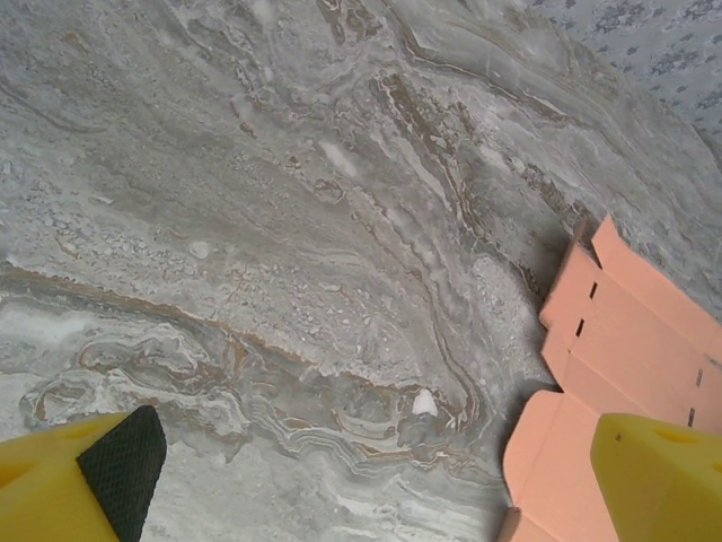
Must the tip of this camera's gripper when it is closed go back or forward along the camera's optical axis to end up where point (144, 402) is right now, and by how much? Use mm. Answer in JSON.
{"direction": "forward", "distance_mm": 129}

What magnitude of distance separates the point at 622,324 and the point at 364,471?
303mm

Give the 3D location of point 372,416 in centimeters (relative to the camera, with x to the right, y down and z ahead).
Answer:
(0.4, 9.3, 28.5)

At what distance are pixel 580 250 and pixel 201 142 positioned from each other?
0.343 m

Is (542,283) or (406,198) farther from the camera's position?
(542,283)

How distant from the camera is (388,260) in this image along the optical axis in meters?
0.312

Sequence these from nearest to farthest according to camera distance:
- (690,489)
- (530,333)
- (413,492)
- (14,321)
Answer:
(690,489)
(14,321)
(413,492)
(530,333)

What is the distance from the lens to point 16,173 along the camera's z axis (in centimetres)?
21.1

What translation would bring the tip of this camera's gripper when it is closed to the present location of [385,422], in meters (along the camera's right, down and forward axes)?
(0.011, 0.064, 0.196)

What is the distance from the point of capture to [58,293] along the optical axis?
211 mm

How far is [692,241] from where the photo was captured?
0.553m

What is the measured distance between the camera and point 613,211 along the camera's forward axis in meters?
0.472

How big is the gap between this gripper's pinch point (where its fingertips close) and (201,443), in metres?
0.173

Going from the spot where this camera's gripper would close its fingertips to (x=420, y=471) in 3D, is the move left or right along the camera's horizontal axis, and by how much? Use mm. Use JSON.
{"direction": "right", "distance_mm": 35}

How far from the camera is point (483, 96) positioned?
0.396 metres

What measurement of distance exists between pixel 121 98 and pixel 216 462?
204 millimetres

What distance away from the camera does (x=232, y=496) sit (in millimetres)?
235

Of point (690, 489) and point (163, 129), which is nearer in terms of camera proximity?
point (690, 489)

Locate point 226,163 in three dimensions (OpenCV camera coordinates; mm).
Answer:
(-84, -65, 265)

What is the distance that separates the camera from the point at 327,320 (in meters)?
0.281

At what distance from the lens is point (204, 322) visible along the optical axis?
0.243 m

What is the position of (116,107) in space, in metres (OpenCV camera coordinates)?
(-0.136, -0.089, 0.239)

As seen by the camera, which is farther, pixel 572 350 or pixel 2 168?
pixel 572 350

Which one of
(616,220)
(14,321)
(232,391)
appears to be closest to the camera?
(14,321)

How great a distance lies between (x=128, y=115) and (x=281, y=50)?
0.113m

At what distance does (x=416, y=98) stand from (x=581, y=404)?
293mm

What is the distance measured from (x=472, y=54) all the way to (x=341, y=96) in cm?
15.8
